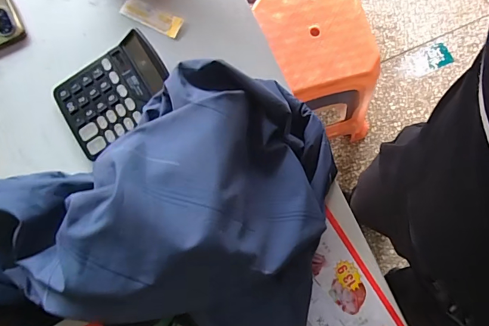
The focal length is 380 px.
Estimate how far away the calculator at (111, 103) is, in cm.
47.9
